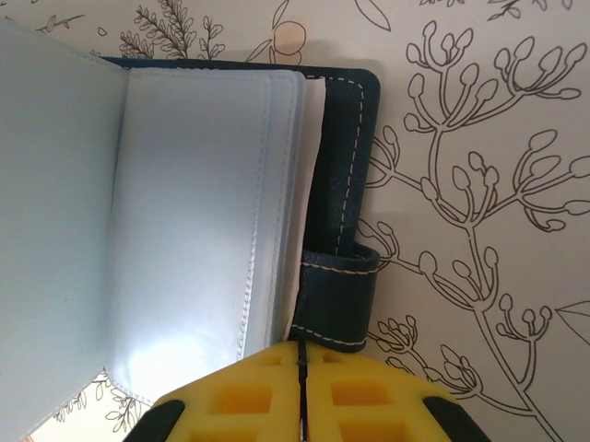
Relative to the camera, the card holder @ x=346, y=138 sits at a depth of 8.3 centimeters.
The direct distance between the card holder @ x=346, y=138 and the spot at x=492, y=412 works out to 7.3 centimeters.
Measured from the camera, the spot at x=138, y=390 is 10.6 centimeters away.
Measured from the camera, the spot at x=535, y=402 is 8.0 centimeters away.
The spot at x=302, y=372 is at a depth of 7.3 centimeters.
From the lens, the spot at x=492, y=412 is about 8.3 centimeters away.
